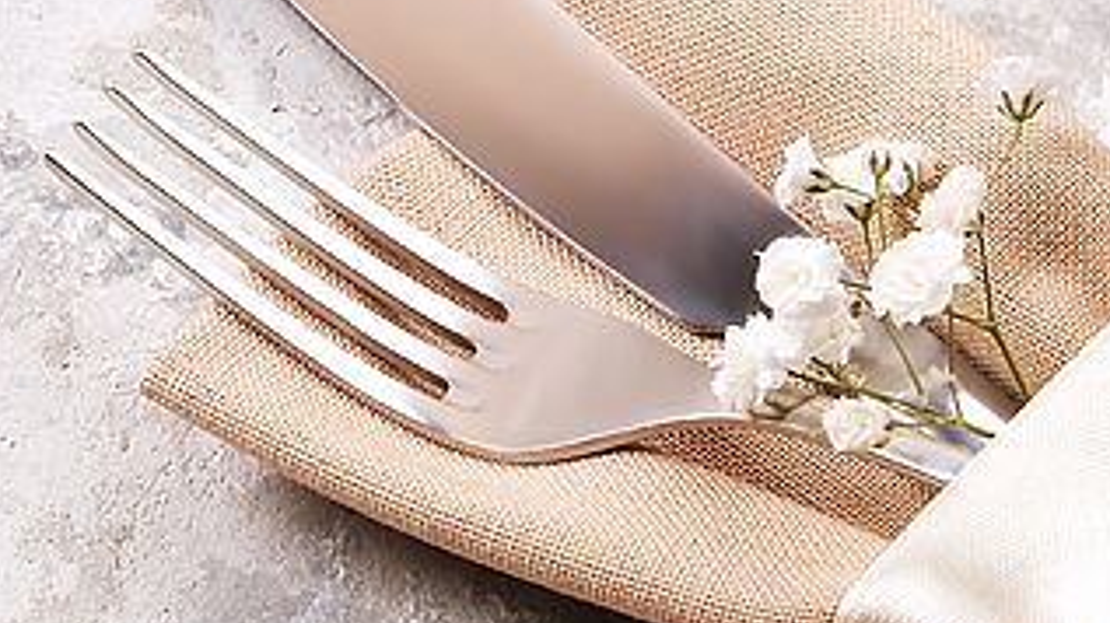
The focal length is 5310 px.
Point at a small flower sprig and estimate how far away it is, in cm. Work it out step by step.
Pixel: (887, 288)
Edges: (796, 418), (1017, 57)
Size in pixels = √((1017 - 796)² + (418 - 57)²) = 423 px
Physical size ≈ 4.3 cm
Depth = focal length × physical size / size in pixels = 5310 × 4.3 / 423 = 54.0 cm
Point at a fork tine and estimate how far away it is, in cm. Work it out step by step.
Pixel: (260, 309)
Edges: (47, 159), (442, 432)
Size in pixels = √((442 - 47)² + (432 - 159)²) = 480 px
Physical size ≈ 5.1 cm
Depth = focal length × physical size / size in pixels = 5310 × 5.1 / 480 = 56.4 cm
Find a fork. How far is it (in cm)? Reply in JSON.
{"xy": [635, 400], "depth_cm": 55.8}
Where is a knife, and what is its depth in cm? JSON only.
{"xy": [428, 5], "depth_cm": 59.8}
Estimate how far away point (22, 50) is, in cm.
61.1
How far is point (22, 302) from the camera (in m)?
0.59
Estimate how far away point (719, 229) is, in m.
0.57
